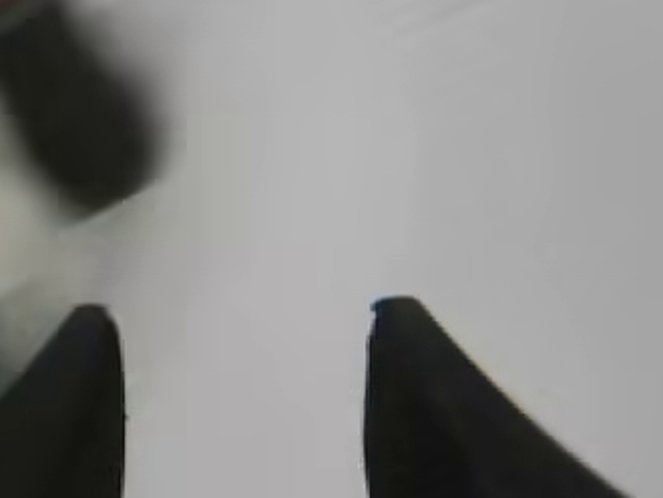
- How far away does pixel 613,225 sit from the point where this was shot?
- Approximately 28.5 cm.
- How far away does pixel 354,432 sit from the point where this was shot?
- Approximately 27.8 cm.
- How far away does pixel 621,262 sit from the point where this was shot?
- Approximately 27.8 cm.
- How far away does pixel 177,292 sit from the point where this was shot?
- Approximately 32.8 cm.
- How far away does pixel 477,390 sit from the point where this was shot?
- Approximately 9.8 cm.
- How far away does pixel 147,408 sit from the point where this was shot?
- Approximately 30.6 cm.
